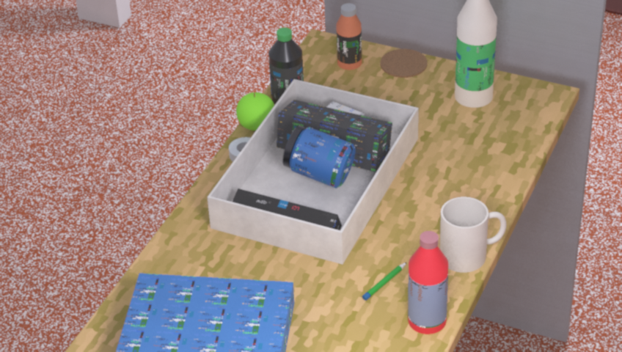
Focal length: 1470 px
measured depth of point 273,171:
2.79 metres
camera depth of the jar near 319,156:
2.65 metres
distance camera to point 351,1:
3.18 metres
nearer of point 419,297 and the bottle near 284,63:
point 419,297
